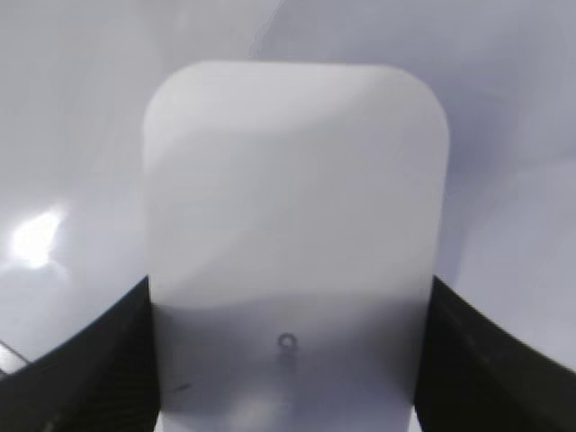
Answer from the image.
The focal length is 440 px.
the surface at (264, 348) camera range: 0.096 m
depth at the surface at (559, 173): 0.181 m
distance camera to the surface at (282, 255): 0.091 m
straight-line distance the surface at (474, 36) to the surface at (264, 348): 0.134 m
distance from the surface at (559, 173) to the surface at (282, 255): 0.144 m
